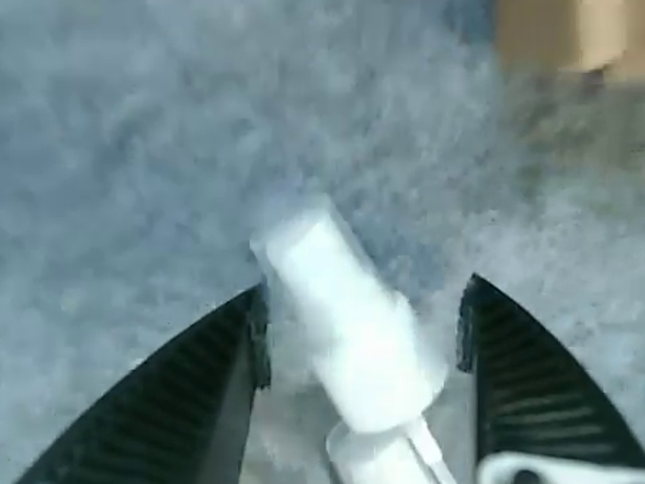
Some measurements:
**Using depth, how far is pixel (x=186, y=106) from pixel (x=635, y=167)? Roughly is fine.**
Best guess: 9 centimeters.

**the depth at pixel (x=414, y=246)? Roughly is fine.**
About 13 centimeters from the camera.

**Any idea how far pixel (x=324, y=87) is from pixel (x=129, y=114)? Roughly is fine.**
Somewhere around 4 centimeters.

